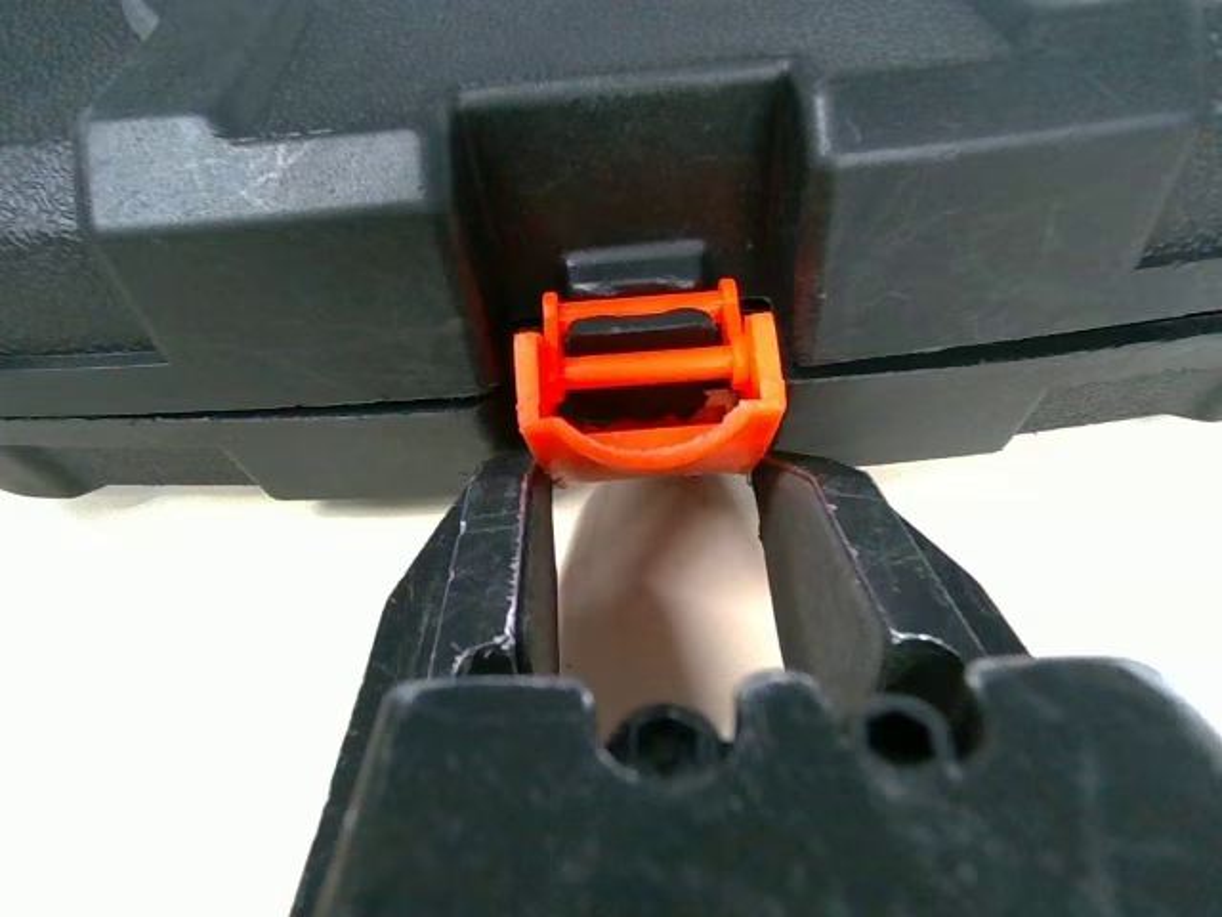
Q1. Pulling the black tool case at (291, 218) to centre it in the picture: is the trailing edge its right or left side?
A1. Left

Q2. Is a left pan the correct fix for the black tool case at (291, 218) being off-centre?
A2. Yes

